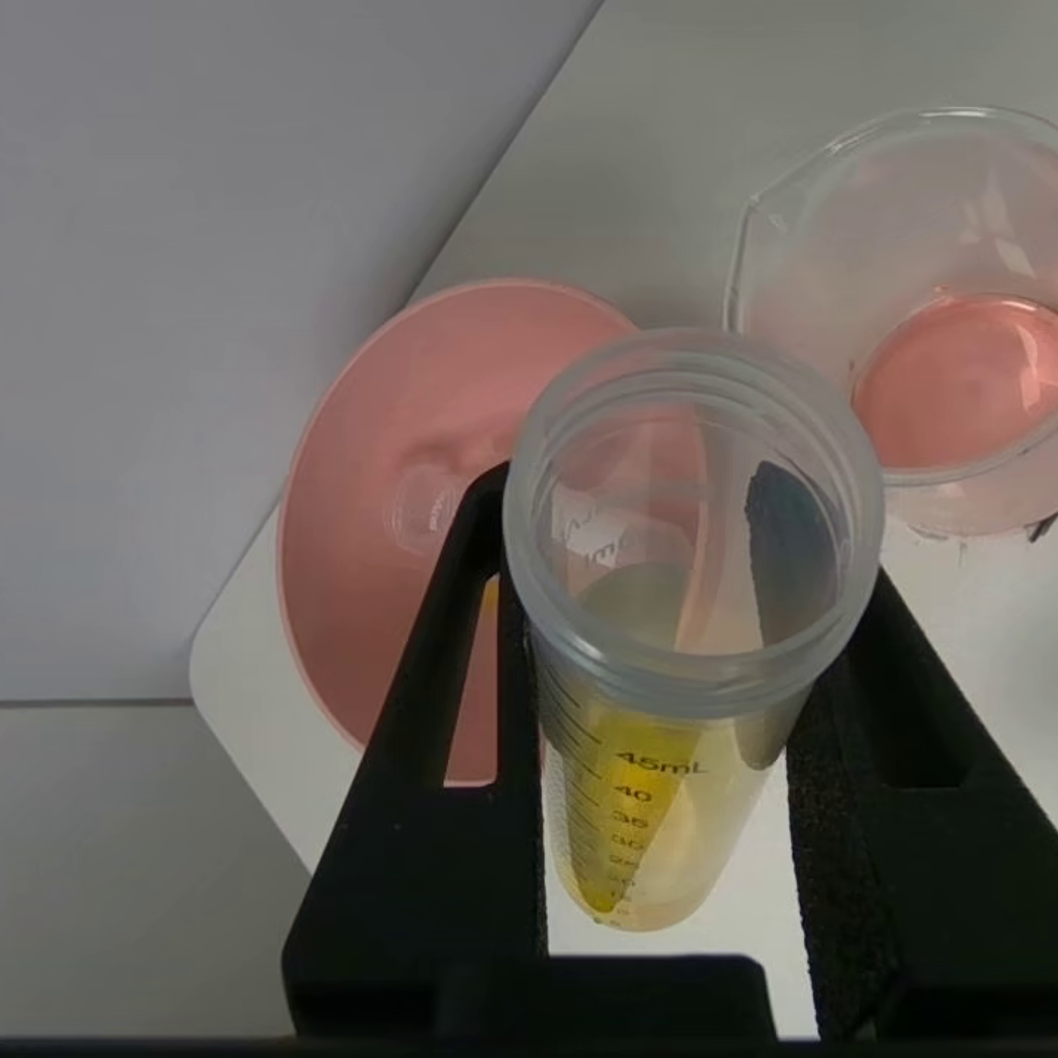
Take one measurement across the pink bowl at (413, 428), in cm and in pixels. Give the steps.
True size ≈ 13.8 cm
Edge pixels: (292, 649), (532, 280)
Apparent size = √((532 - 292)² + (649 - 280)²) = 440 px
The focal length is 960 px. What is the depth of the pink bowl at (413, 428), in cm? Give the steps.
Distance from the camera = focal length · true size / apparent size = 960 · 13.8 / 440 = 30.1 cm
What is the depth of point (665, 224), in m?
0.346
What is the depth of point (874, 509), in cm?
9.2
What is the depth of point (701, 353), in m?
0.103
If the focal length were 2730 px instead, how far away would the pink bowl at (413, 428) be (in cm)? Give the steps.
Distance from the camera = focal length · true size / apparent size = 2730 · 13.8 / 440 = 85.6 cm
